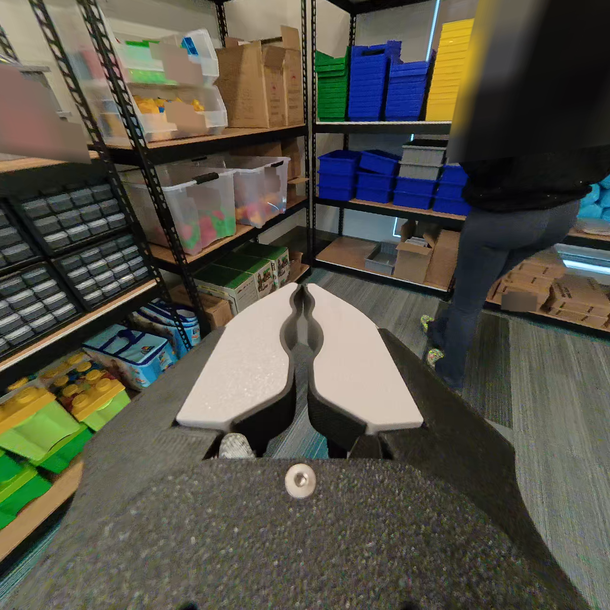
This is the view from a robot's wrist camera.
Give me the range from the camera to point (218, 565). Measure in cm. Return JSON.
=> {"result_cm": 3.9}
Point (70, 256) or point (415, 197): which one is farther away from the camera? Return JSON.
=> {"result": "point (415, 197)"}
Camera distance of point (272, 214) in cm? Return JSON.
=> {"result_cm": 156.2}
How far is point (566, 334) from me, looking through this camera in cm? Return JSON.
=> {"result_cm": 169.2}
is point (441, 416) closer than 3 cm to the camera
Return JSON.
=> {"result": false}
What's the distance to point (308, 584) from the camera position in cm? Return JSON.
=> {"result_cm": 3.8}
